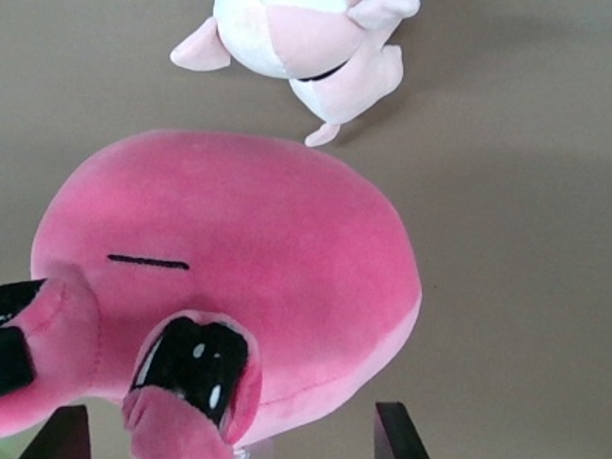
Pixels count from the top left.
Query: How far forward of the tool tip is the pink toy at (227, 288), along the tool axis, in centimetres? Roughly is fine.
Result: 9 cm
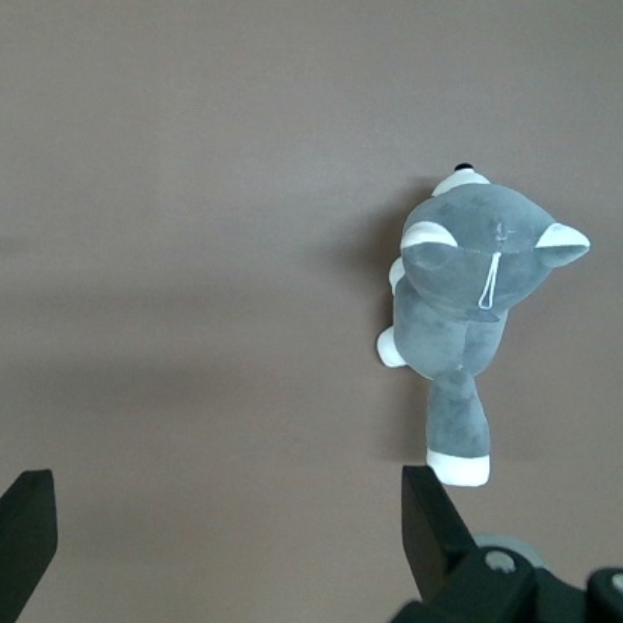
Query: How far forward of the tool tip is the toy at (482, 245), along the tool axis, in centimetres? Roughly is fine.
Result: 28 cm
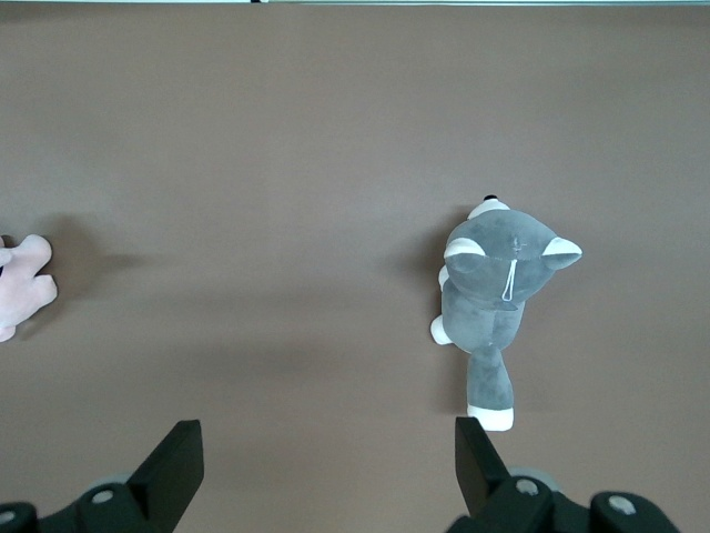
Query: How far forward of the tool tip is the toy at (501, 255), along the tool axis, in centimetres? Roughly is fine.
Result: 28 cm
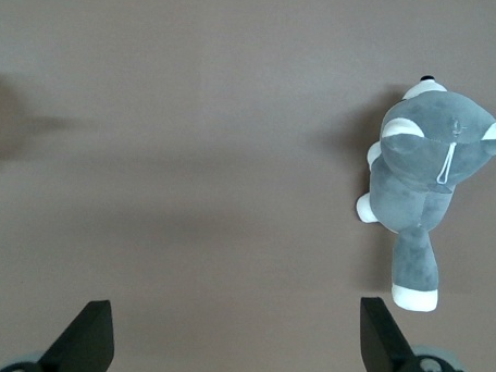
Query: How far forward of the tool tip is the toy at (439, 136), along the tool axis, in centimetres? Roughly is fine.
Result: 26 cm
